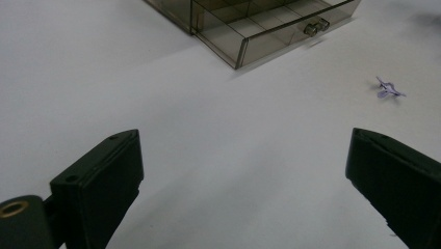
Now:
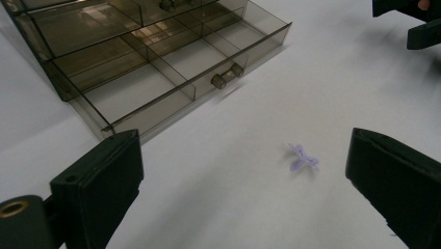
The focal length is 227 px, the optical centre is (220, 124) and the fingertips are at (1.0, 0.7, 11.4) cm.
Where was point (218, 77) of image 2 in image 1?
[311, 26]
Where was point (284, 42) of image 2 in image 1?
[353, 14]
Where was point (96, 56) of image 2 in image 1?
[213, 3]
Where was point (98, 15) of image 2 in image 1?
out of view
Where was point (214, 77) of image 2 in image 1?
[307, 26]
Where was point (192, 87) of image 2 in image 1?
[289, 34]
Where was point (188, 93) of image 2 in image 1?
[283, 39]
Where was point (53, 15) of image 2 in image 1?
out of view
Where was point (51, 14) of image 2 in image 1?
out of view
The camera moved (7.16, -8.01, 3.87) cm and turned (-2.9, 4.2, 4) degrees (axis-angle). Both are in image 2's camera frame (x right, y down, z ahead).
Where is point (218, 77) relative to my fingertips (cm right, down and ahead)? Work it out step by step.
In image 1: (311, 26)
Lens distortion: small
Without the rotation = (311, 26) rotated by (2.9, -4.2, -4) degrees = (287, 9)
Disparity in x = 287 - 218 = 69 px
Pixels from centre = 287 - 220 = 67 px
Depth = (focal length * move right - pixels from centre * move ahead) / disparity = (227 * 7.16 - 67 * 3.87) / 69 = (1625.32 - 259.29) / 69 = 1366.03 / 69 = 19.8 cm
Right of the camera = (x - centre x) * depth / focal length = (218 - 220) * 19.8 / 227 = -0.2 cm
Down from the camera = (y - centre y) * depth / focal length = (77 - 124) * 19.8 / 227 = -4.1 cm
From the fingertips = (right, down, depth) - fingertips = (-0.2, -4.1, 19.8) - (1.0, 0.7, 11.4) = (-1.2, -4.8, 8.4) cm
Between the fingers? no
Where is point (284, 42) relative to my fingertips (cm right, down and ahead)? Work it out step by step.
In image 1: (353, 14)
Lens distortion: small
Without the rotation = (353, 14) rotated by (2.9, -4.2, -4) degrees = (327, -4)
Disparity in y = -4 - 42 = -46 px
Pixels from centre = -4 - 124 = -128 px
Depth = (focal length * move down - pixels from centre * move ahead) / disparity = (227 * (-8.01) - (-128) * 3.87) / (-46) = (-1818.27 - (-495.36)) / (-46) = -1322.91 / (-46) = 28.8 cm
Right of the camera ~ 8.1 cm
Down from the camera ~ -10.6 cm
From the fingertips = (right, down, depth) - fingertips = (8.1, -10.6, 28.8) - (1.0, 0.7, 11.4) = (7.1, -11.3, 17.4) cm
Between the fingers? no
